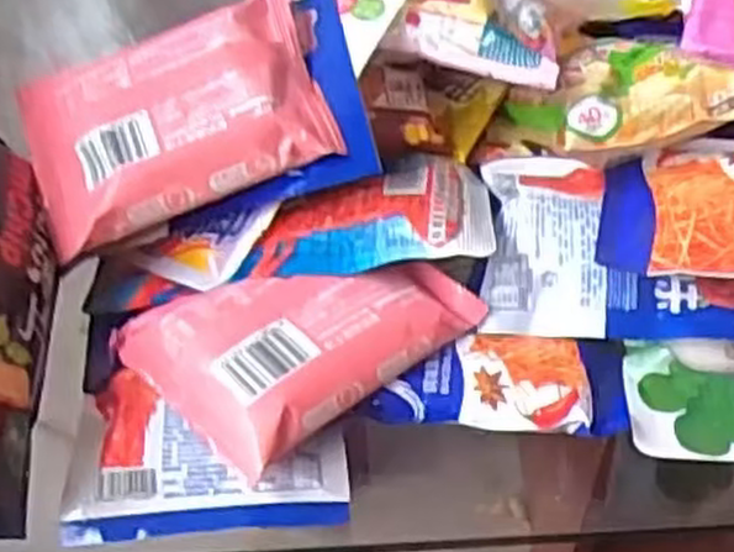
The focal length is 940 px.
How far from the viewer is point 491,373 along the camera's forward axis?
0.422 meters

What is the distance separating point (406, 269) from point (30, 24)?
0.778 meters

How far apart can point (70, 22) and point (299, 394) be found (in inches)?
31.81

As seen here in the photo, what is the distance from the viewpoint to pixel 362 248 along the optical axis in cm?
44.3

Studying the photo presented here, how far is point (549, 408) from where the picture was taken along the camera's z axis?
0.411 meters

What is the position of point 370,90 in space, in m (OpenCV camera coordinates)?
(0.004, -0.093, 0.509)

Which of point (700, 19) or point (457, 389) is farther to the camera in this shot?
point (700, 19)

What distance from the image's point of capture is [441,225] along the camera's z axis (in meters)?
0.440

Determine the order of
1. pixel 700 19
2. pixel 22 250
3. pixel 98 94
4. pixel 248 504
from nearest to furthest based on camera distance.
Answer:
pixel 248 504
pixel 22 250
pixel 98 94
pixel 700 19

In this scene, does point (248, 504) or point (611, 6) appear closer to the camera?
point (248, 504)

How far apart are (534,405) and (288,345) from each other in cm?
11.1

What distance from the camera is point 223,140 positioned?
456 millimetres

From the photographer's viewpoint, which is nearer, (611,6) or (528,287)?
(528,287)

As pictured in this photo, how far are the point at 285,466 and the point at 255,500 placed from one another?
0.019 metres

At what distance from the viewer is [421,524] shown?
35.44 inches

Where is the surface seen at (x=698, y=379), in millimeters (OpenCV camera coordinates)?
(156, 48, 425)

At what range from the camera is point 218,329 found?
1.384ft

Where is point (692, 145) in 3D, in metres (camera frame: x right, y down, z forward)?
(0.171, -0.067, 0.488)

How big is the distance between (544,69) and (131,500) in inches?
11.02

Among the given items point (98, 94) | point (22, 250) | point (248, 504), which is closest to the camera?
point (248, 504)

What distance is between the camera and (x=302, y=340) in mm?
413

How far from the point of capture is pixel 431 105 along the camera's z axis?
0.528 metres

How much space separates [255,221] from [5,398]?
0.137 m
